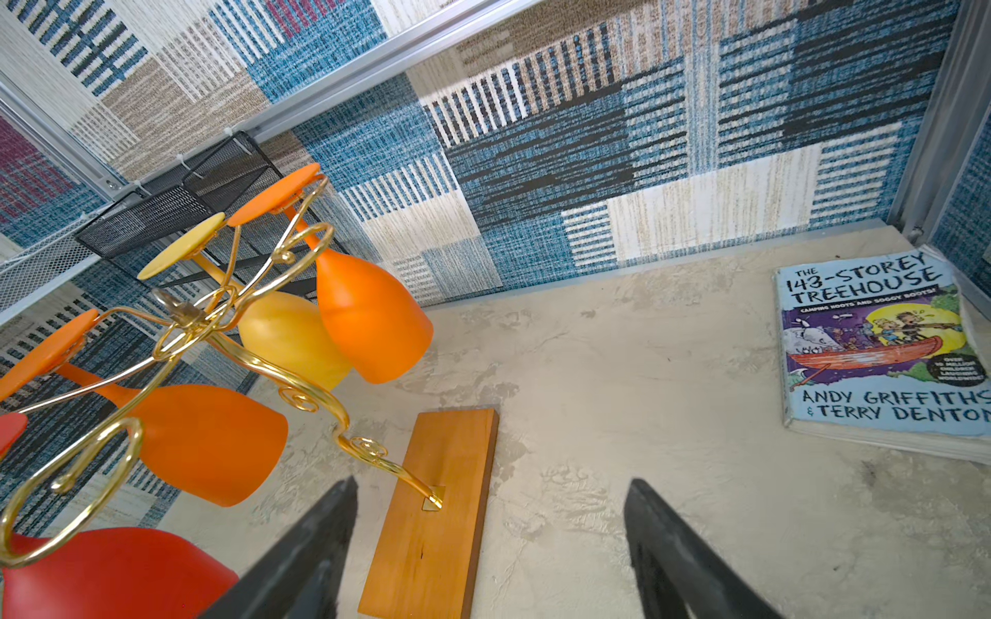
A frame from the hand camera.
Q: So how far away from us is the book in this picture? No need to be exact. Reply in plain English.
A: The estimated depth of the book from the camera is 31 cm.
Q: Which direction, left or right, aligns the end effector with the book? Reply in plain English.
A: Relative to the end effector, the book falls on the right.
